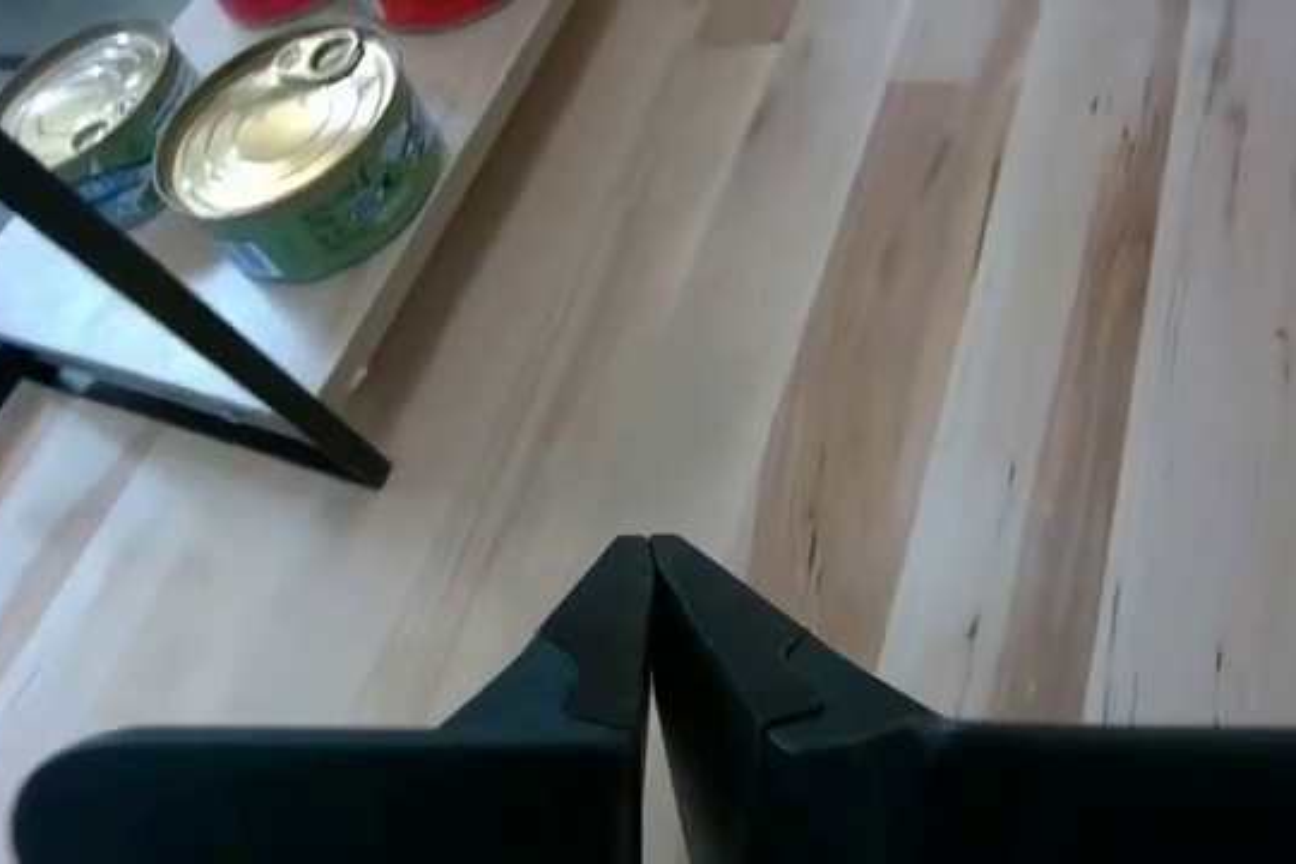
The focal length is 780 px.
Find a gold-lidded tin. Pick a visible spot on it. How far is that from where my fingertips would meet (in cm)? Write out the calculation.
Where the fingertips would meet: at (655, 575), depth ≈ 11.0 cm
Gold-lidded tin: at (298, 152), depth ≈ 22.8 cm
Ahead = object depth − fingertip depth = 22.8 − 11.0 = 11.8 cm
Right of the fingertips ≈ -9.4 cm
Down from the fingertips ≈ -10.4 cm
Straight-line distance = √(ahead² + right² + down²) = √(11.8² + (-9.4)² + (-10.4)²) = 18.3 cm
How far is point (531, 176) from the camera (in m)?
0.309
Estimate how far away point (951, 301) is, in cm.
23.2
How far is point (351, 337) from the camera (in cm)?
23.2
